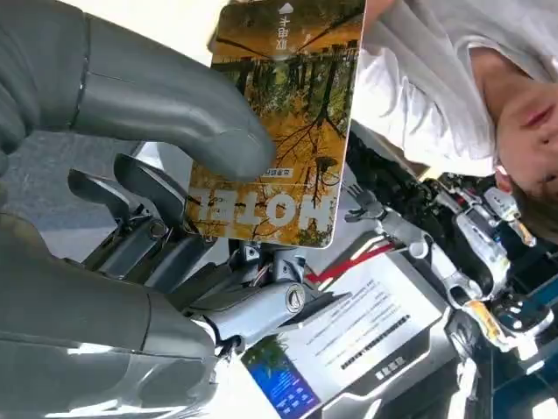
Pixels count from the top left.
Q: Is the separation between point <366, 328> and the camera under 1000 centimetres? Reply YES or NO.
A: YES
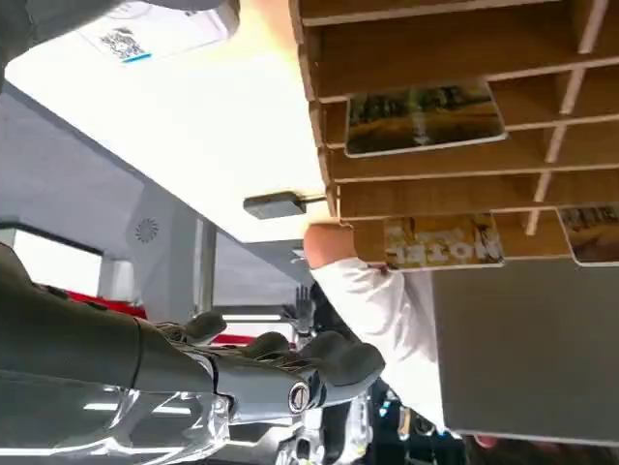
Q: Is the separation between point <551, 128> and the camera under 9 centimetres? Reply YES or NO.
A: NO
